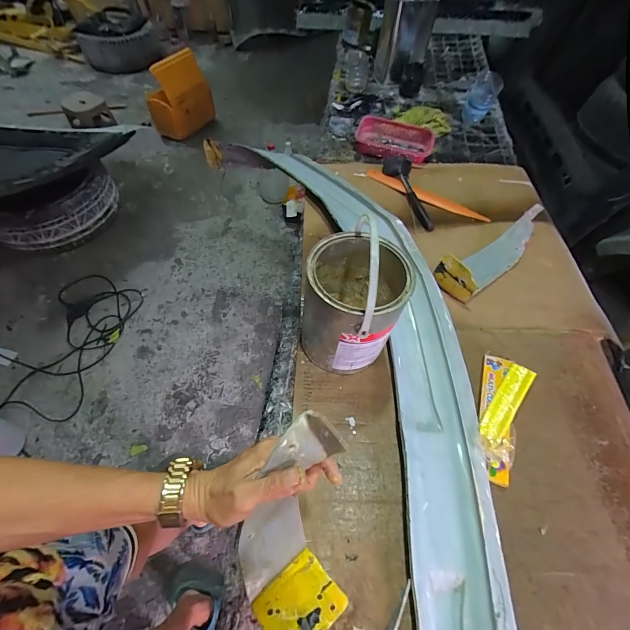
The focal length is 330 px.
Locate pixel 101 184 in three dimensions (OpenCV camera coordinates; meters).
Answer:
(-1.092, -0.665, 1.678)

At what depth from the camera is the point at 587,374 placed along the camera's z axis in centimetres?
62.0

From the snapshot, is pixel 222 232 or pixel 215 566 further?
pixel 222 232

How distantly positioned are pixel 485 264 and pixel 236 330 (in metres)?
1.067

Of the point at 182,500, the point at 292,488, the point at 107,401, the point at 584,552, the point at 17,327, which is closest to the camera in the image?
the point at 292,488

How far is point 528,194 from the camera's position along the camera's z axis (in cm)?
92.2

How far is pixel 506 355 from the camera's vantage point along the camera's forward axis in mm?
642

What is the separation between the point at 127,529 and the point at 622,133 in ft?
7.924

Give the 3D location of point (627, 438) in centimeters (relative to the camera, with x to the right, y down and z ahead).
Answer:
(54.7, 21.7, 57.5)

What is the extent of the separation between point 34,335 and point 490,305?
1795 mm

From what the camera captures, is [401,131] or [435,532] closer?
[435,532]

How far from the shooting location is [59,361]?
139.5cm

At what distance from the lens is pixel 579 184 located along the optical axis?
5.593 ft

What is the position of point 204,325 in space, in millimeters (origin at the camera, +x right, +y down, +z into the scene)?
(-504, 47, 1495)

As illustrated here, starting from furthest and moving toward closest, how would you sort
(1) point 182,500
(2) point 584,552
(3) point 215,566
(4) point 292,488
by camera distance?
1. (3) point 215,566
2. (2) point 584,552
3. (1) point 182,500
4. (4) point 292,488

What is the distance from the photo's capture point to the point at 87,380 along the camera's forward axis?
135.9 centimetres

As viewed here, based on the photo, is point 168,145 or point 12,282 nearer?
point 12,282

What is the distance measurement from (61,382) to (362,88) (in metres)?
1.665

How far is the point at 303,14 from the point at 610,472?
2.076m

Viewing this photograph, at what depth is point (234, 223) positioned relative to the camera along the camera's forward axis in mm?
1816

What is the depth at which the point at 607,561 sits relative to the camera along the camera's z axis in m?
0.455

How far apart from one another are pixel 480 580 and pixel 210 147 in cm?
114.2

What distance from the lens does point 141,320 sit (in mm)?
1514
